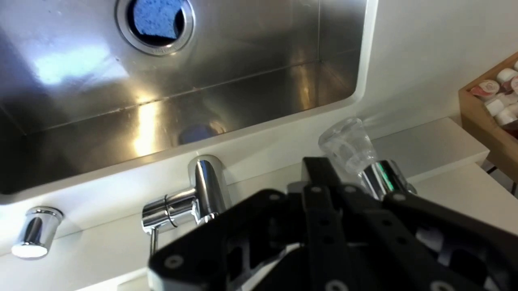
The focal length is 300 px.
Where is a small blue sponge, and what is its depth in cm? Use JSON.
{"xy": [155, 12], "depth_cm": 46.6}
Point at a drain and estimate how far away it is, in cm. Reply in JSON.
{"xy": [157, 45], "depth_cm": 50.4}
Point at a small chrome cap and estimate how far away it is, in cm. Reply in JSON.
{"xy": [31, 247], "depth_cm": 40.0}
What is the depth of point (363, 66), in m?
0.45
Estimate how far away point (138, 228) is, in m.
0.48
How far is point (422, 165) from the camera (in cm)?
52.3
